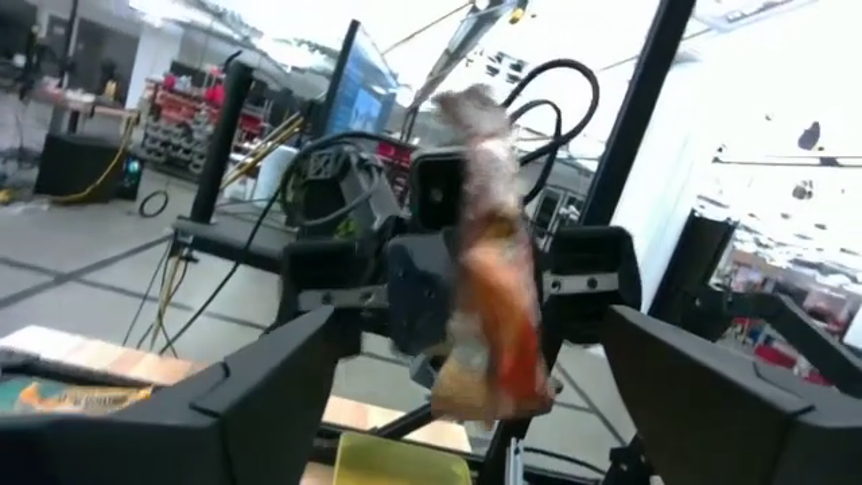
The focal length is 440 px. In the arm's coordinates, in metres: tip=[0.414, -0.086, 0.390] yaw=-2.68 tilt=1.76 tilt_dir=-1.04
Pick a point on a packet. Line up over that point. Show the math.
Packet: at (488, 270)
Going straight down, the gripper lands at: (475, 322)
Gap right in the image ≈ 0.000 m
Gap up in the image ≈ 0.004 m
Image right, in the arm's axes = (cos(yaw), sin(yaw)) = (cos(-2.68), sin(-2.68)) = (-0.895, -0.445)
Image up, in the arm's axes = (-sin(yaw), cos(yaw)) = (0.445, -0.895)
Move = gap right · image right + gap up · image up = 0.000 · (-0.895, -0.445) + 0.004 · (0.445, -0.895) = (0.002, -0.004) m
Target = tip + move = (0.414, -0.086) + (0.002, -0.004) = (0.416, -0.090) m
Length of the move = √(0.002² + (-0.004)²) = 0.004 m
Lined up to begin with (within 0.02 m)? 0.004 < 0.02, so yes
